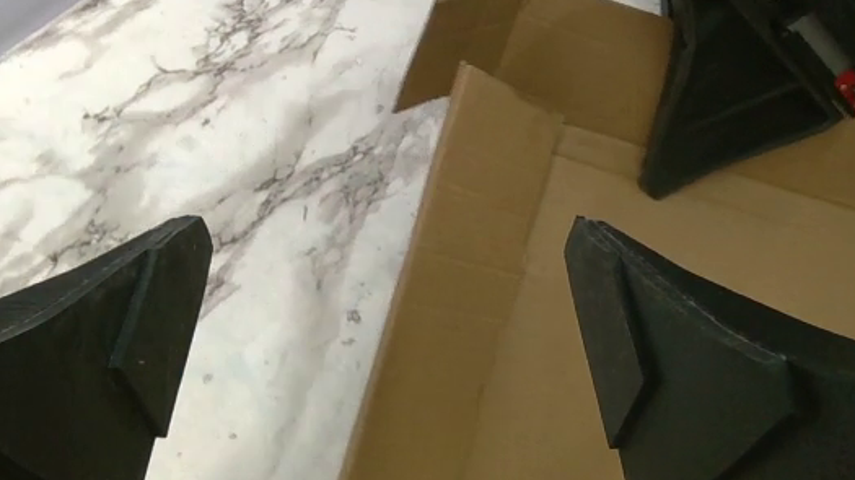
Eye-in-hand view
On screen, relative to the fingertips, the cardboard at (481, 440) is lower.
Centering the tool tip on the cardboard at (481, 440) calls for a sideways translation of 3.5 centimeters right.
